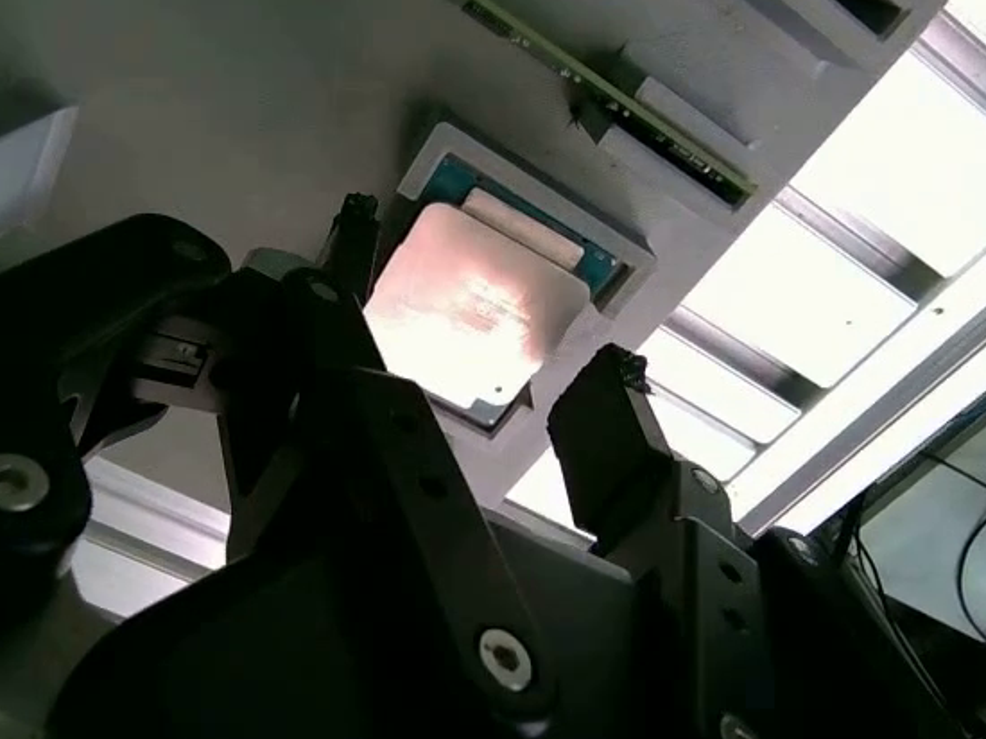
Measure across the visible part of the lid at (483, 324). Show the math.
True size ≈ 4.3 cm
Edge pixels: (389, 260), (542, 364)
Apparent size = sqrt((542 - 389)^2 + (364 - 260)^2) = 185 px
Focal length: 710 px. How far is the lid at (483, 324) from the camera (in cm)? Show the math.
Distance from the camera = focal length * true size / apparent size = 710 * 4.3 / 185 = 16.5 cm
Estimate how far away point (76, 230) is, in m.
0.169
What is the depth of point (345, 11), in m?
0.143
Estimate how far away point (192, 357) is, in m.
0.101
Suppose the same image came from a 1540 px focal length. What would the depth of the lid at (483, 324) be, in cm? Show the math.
Distance from the camera = focal length * true size / apparent size = 1540 * 4.3 / 185 = 35.8 cm
